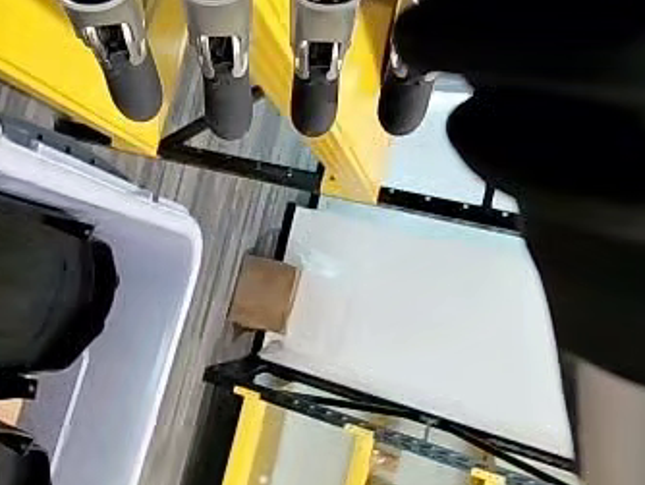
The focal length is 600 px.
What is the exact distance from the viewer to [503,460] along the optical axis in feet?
5.877

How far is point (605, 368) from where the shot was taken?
0.065 meters

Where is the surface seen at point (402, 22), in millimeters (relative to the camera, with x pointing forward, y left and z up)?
(70, -9, 25)

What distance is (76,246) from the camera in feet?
1.510

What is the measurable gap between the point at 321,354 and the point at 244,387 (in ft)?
1.147

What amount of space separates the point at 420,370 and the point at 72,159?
5.614ft

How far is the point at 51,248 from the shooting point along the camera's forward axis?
0.432 m

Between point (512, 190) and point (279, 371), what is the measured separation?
1.886m

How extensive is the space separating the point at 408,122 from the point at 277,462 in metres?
1.732

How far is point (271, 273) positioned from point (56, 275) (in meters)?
1.388

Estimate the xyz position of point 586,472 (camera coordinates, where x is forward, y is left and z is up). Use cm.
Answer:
(7.4, -3.0, -2.7)

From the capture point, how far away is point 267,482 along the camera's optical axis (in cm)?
175.3

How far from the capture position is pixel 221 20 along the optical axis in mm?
140

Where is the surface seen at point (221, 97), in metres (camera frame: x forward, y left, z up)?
(0.174, 0.030, 0.042)

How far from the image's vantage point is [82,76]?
75.5 centimetres

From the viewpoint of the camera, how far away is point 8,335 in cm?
40.7

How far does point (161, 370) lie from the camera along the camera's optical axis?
53.9cm
